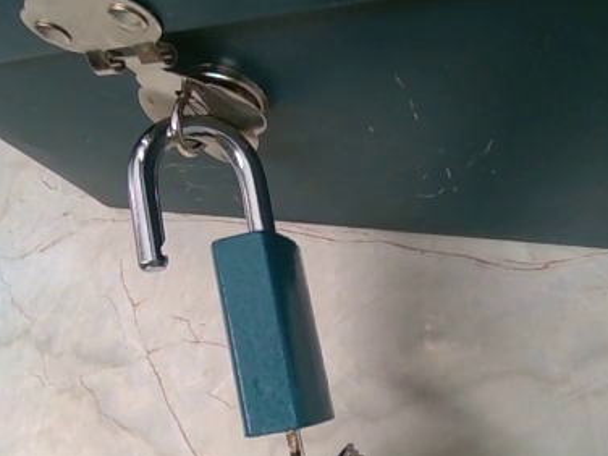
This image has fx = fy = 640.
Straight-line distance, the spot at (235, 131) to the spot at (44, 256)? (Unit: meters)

0.112 m

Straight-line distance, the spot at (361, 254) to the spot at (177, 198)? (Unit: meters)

0.047 m

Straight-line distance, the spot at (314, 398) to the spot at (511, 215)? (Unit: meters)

0.046 m

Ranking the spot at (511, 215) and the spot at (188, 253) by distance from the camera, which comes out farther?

the spot at (188, 253)

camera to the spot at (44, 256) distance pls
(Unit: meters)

0.181 m

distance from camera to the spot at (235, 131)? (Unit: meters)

0.092 m

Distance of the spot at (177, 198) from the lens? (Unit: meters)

0.146 m

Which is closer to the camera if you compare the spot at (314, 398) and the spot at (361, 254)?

the spot at (314, 398)

